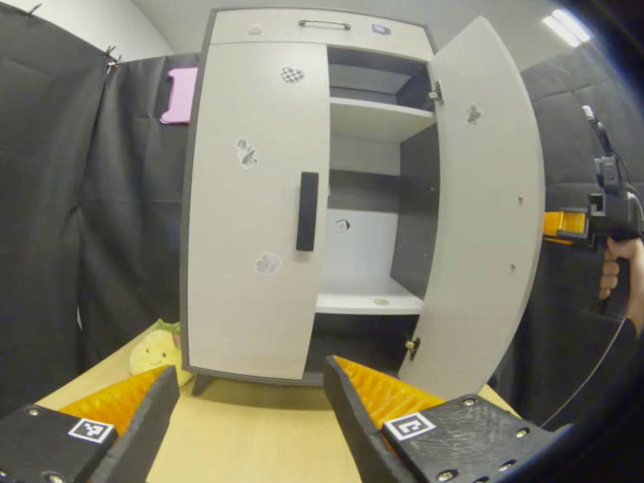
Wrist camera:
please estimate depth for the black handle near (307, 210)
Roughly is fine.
50 cm

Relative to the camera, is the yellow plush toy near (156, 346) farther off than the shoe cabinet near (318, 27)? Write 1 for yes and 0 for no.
1

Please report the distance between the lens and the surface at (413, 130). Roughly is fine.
67 cm

